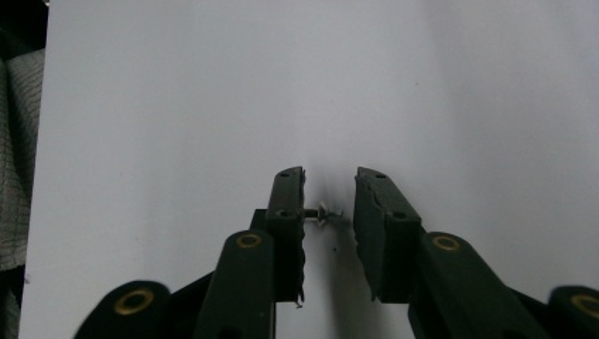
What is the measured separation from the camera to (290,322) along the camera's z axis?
10.7 cm

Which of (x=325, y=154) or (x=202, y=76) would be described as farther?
(x=202, y=76)

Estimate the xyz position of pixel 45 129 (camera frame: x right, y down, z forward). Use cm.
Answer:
(-12.3, -2.0, 14.8)

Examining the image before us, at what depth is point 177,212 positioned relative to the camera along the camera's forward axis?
12.5 centimetres

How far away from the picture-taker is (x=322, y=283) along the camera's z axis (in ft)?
0.355

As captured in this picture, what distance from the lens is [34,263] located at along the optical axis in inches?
5.11

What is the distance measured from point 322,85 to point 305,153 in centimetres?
3.1

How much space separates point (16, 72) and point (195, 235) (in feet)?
0.849

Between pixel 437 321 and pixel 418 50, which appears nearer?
pixel 437 321

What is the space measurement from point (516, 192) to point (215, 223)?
110mm

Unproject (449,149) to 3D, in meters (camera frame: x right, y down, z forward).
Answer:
(0.056, -0.008, 0.113)

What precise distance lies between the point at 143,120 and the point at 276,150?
65 mm

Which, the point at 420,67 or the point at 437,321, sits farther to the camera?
the point at 420,67

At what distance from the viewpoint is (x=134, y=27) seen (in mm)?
156

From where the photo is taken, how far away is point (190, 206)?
125 millimetres

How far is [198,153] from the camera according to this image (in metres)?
0.130

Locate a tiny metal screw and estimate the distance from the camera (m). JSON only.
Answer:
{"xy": [322, 212], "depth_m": 0.101}

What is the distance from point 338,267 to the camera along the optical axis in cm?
10.7
